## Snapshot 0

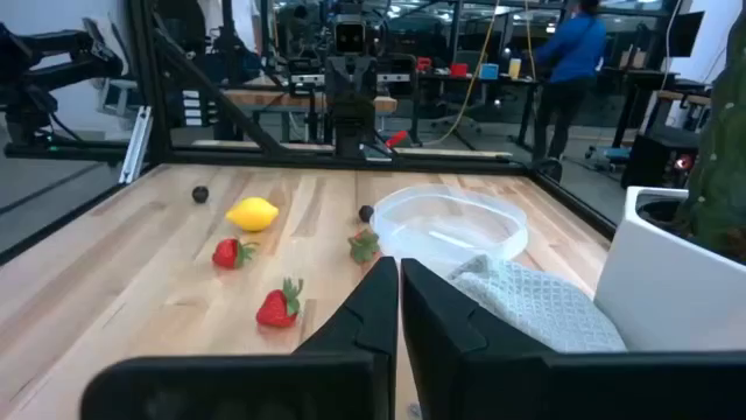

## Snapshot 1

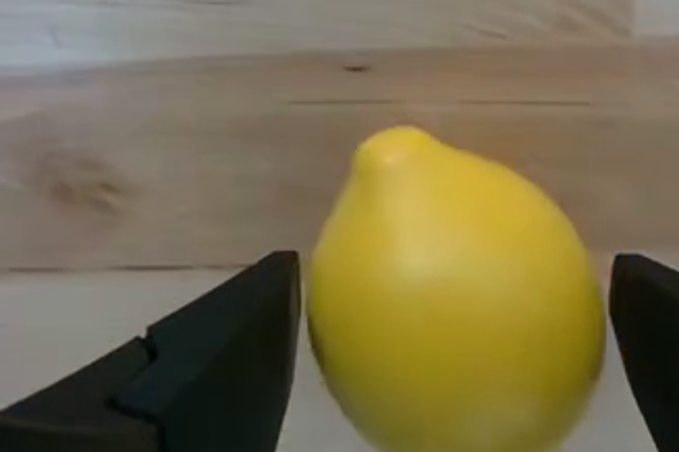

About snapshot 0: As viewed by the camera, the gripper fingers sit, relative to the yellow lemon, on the right.
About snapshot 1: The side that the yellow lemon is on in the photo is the right.
